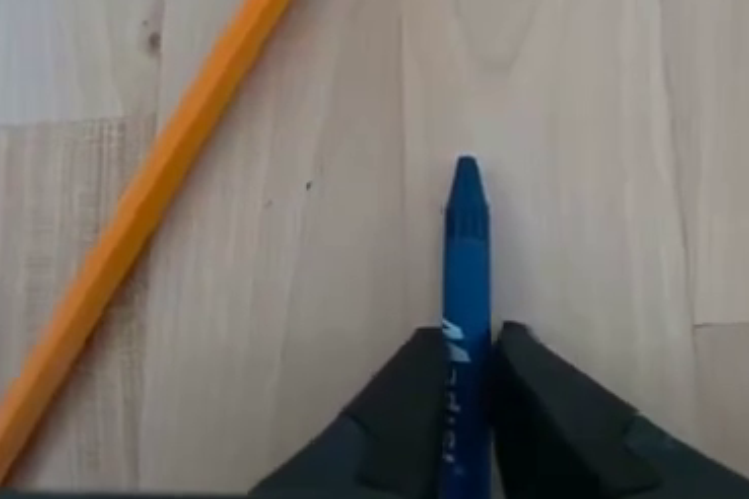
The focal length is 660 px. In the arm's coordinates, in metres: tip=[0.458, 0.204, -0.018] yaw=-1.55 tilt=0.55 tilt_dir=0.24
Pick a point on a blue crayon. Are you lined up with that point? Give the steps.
Blue crayon: at (467, 266)
Going straight down, the gripper lands at: (474, 365)
Error right in the picture ≈ 0.000 m
Error up in the picture ≈ 0.013 m
Picture right, in the arm's axes = (cos(yaw), sin(yaw)) = (cos(-1.55), sin(-1.55)) = (0.021, -1.000)
Picture up, in the arm's axes = (-sin(yaw), cos(yaw)) = (1.000, 0.021)
Move = error right × picture right + error up × picture up = 0.000 × (0.021, -1.000) + 0.013 × (1.000, 0.021) = (0.013, 0.000) m
Goal = tip + move = (0.458, 0.204) + (0.013, 0.000) = (0.471, 0.204) m
Length of the move = √(0.013² + 0.000²) = 0.013 m
Lined up (within 0.02 m)? 0.013 < 0.02, so yes
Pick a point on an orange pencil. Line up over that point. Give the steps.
Orange pencil: at (147, 214)
Going straight down, the gripper lands at: (474, 365)
Error right in the picture ≈ -0.050 m
Error up in the picture ≈ 0.022 m
Picture right, in the arm's axes = (cos(yaw), sin(yaw)) = (cos(-1.55), sin(-1.55)) = (0.021, -1.000)
Picture up, in the arm's axes = (-sin(yaw), cos(yaw)) = (1.000, 0.021)
Move = error right × picture right + error up × picture up = -0.050 × (0.021, -1.000) + 0.022 × (1.000, 0.021) = (0.021, 0.050) m
Goal = tip + move = (0.458, 0.204) + (0.021, 0.050) = (0.479, 0.254) m
Length of the move = √(0.021² + 0.050²) = 0.054 m
Lined up to begin with (within 0.02 m)? 0.054 ≥ 0.02, so no
